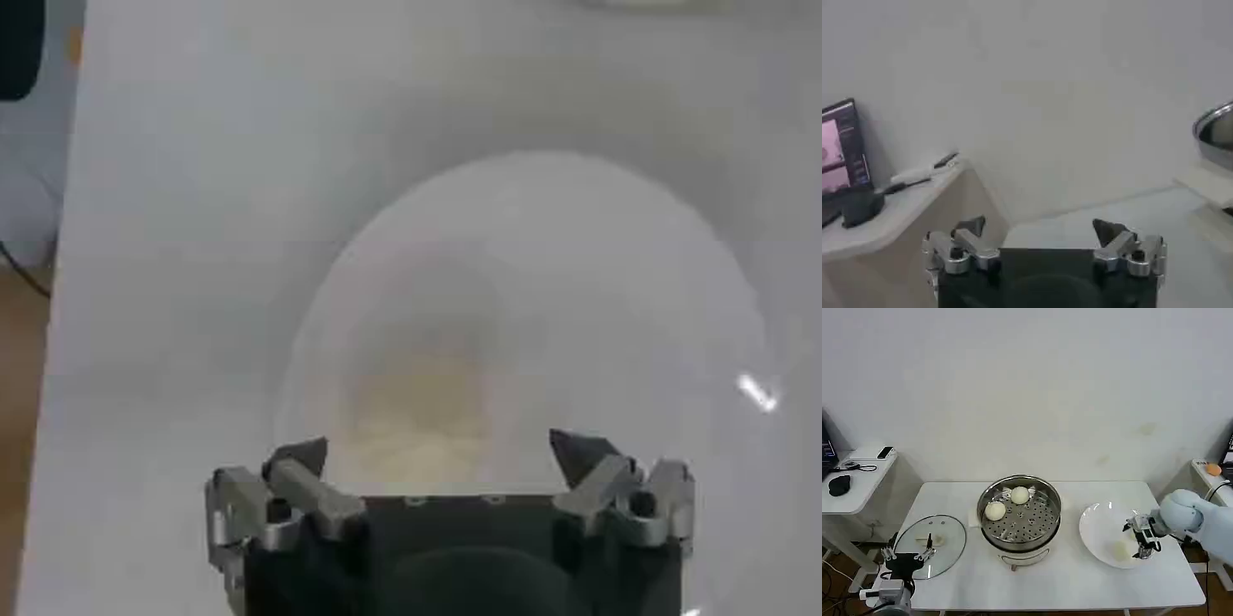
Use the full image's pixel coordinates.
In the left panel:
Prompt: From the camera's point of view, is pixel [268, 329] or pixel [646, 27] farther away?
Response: Pixel [646, 27]

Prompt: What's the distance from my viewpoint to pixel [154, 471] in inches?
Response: Approx. 12 in

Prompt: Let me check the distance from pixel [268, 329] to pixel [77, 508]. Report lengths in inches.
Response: Approx. 5 in

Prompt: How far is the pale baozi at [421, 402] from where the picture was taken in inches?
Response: Approx. 13 in

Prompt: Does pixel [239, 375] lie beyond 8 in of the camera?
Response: Yes

